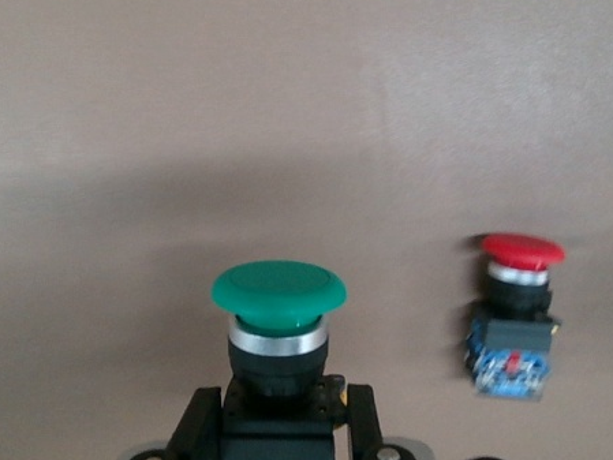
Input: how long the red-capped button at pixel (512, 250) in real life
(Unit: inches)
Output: 1.4 in
